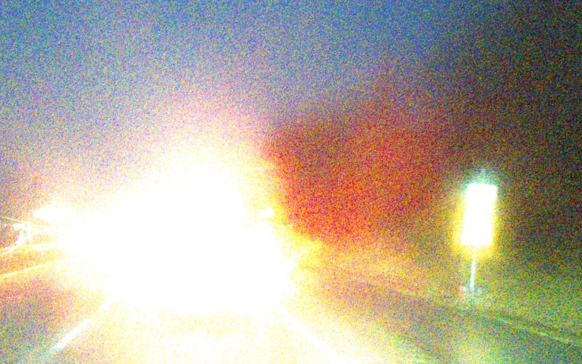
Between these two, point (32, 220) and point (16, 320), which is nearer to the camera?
point (16, 320)

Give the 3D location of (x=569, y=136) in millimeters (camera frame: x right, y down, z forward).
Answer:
(6025, -915, 20370)

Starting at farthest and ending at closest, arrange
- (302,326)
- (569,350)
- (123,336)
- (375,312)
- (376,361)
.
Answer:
(375,312), (302,326), (123,336), (569,350), (376,361)

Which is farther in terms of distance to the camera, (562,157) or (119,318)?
(562,157)

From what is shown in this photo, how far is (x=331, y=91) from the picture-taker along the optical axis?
2291 inches

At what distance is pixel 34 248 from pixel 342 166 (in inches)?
1073

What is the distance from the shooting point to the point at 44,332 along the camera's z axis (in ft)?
41.6

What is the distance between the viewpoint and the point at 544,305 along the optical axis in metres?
17.1

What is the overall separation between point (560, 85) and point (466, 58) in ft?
8.55

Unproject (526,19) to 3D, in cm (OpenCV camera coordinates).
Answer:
(549, -360, 2200)

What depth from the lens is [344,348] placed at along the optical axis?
453 inches

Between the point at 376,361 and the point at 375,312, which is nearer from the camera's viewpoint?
the point at 376,361

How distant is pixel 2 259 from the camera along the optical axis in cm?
2942

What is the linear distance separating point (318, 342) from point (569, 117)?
10.4 m

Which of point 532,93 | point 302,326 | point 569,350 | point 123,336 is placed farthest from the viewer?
point 532,93

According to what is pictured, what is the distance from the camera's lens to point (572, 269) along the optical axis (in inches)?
710

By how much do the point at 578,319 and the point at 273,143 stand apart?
56804mm

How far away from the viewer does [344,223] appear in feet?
171

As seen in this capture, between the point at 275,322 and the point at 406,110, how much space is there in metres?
7.37

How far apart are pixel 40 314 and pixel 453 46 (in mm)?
10335

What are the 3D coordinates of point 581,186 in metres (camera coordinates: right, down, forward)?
(6.31, 0.11, 20.34)

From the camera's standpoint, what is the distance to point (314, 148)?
57567mm

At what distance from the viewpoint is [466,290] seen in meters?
19.9
